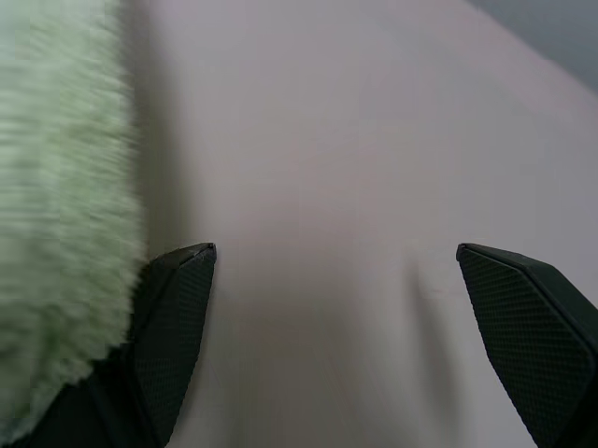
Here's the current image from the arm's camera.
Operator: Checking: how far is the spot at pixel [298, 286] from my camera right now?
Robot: 11.9 centimeters
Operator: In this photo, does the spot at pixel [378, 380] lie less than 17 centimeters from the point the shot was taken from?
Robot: yes
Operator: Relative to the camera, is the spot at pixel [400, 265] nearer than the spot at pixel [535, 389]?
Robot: no
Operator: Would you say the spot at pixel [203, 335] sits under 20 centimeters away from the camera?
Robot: yes
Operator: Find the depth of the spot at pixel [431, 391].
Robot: 12.3 centimeters
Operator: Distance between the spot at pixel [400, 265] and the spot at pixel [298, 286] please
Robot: 4.5 centimeters
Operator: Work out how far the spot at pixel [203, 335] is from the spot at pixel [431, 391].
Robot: 7.9 centimeters
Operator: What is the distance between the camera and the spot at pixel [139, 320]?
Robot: 6.1 centimeters
